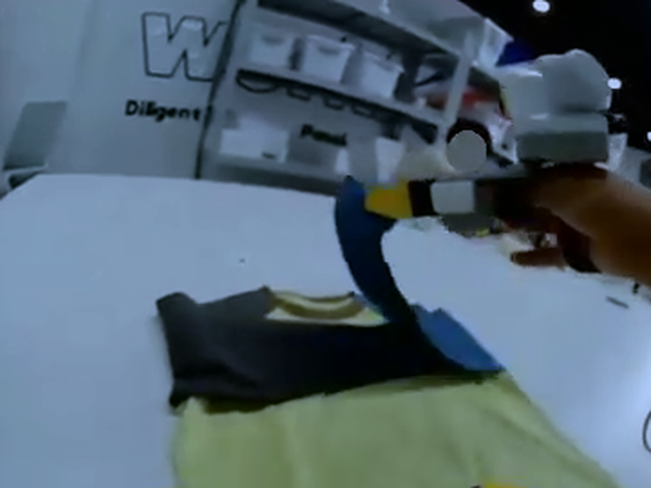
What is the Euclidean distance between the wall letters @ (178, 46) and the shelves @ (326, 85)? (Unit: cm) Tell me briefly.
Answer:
Straight-line distance, the wall letters @ (178, 46) to the shelves @ (326, 85): 106.9 centimeters.
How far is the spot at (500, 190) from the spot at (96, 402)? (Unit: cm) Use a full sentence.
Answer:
In the real scene, the spot at (500, 190) and the spot at (96, 402) are separated by 31.1 centimeters, point to point.
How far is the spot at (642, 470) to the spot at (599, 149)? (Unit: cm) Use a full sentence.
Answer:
In the real scene, the spot at (642, 470) and the spot at (599, 149) are separated by 35.9 centimeters, point to point.
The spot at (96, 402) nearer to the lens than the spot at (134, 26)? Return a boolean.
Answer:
True
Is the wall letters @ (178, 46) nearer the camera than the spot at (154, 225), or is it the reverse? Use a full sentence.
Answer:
Of the wall letters @ (178, 46) and the spot at (154, 225), the camera is closer to the spot at (154, 225).
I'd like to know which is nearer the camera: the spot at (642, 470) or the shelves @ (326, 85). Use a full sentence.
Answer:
In the comparison between the spot at (642, 470) and the shelves @ (326, 85), the closer to the camera is the spot at (642, 470).
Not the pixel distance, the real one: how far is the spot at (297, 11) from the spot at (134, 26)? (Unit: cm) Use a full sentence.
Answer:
The distance separating the spot at (297, 11) and the spot at (134, 26) is roughly 108.0 centimeters.
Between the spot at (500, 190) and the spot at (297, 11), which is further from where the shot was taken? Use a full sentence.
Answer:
Given the spot at (297, 11) and the spot at (500, 190), the farther one from the lens is the spot at (297, 11).
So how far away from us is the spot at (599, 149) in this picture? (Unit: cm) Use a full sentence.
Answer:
The spot at (599, 149) lies at roughly 18.8 centimeters from the camera.
